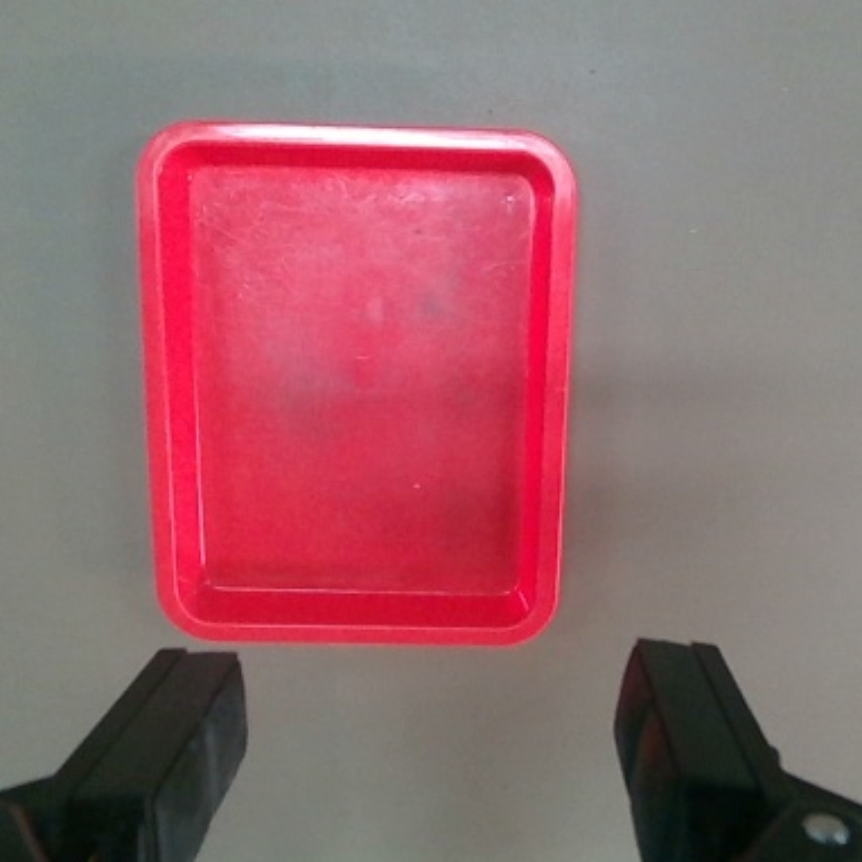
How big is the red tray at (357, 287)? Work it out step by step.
Physical span ≈ 33.1 cm
Opposite edges: (350, 639), (357, 127)
Span in the image = √((357 - 350)² + (639 - 127)²) = 512 px
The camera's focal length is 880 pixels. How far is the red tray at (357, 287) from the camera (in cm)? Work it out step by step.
Depth = focal length × physical span / span in the image = 880 × 33.1 / 512 = 56.9 cm
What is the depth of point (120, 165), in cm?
54.8
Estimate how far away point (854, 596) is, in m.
0.618
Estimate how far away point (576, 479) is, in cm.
59.6
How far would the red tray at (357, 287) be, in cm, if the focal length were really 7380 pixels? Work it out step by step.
Depth = focal length × physical span / span in the image = 7380 × 33.1 / 512 = 477.1 cm
